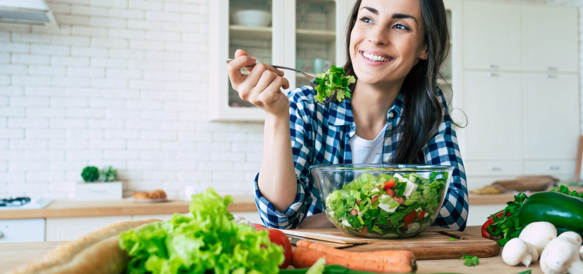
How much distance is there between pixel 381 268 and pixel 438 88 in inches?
41.5

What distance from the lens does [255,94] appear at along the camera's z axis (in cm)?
106

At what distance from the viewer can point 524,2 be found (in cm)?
376

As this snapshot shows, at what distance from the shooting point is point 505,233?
3.34ft

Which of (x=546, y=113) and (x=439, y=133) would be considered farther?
(x=546, y=113)

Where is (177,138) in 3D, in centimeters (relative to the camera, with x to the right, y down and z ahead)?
(-80, 1, 307)

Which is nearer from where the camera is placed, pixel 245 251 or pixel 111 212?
pixel 245 251

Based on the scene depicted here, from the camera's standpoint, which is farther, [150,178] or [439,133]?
[150,178]

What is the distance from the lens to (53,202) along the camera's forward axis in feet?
8.68

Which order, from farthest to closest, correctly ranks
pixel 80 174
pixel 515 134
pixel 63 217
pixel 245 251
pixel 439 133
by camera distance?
pixel 515 134 → pixel 80 174 → pixel 63 217 → pixel 439 133 → pixel 245 251

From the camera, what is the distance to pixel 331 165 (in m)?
1.00

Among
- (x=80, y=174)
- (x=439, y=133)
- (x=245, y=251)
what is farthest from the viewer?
(x=80, y=174)

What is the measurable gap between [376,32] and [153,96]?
6.84 feet

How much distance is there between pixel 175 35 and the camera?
3.08 m

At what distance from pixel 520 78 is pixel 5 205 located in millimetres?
3565

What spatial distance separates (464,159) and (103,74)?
8.62ft

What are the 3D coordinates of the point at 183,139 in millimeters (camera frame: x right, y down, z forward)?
(-762, 19, 3082)

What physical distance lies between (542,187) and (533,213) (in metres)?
2.68

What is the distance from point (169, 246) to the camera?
601 mm

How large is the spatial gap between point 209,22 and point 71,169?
4.48ft

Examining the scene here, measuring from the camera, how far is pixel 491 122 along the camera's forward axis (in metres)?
3.31

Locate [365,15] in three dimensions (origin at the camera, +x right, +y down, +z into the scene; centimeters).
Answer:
(24, -39, 139)

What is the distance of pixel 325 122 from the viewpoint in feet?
4.92
